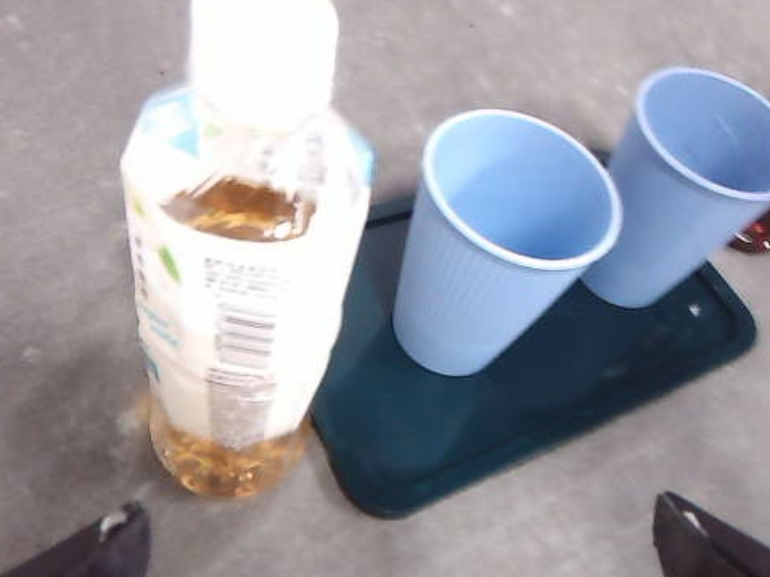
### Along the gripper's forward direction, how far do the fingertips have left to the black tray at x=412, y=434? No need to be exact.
20 cm

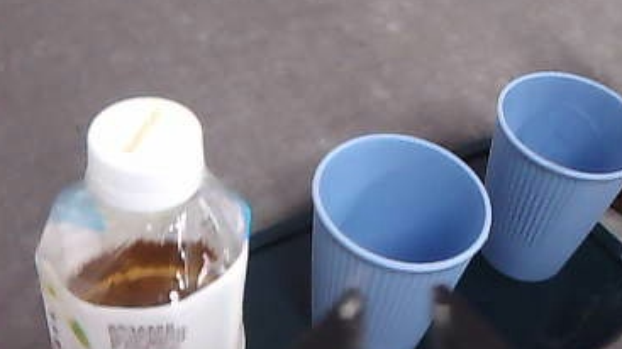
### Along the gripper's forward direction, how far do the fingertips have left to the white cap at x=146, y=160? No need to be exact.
9 cm

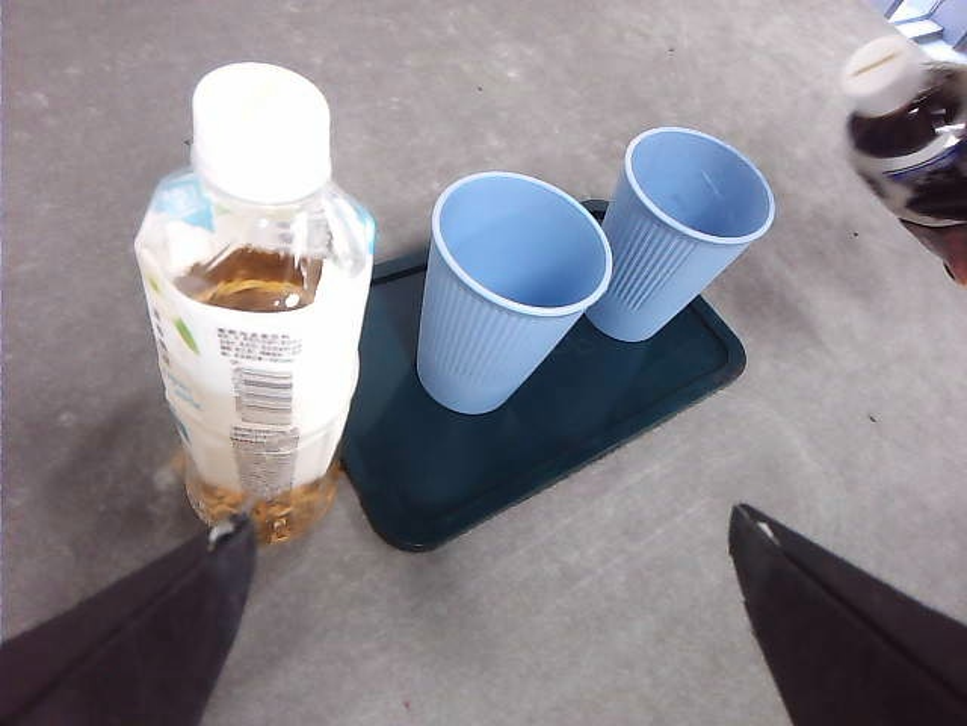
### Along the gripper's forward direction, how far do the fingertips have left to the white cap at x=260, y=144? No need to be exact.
6 cm

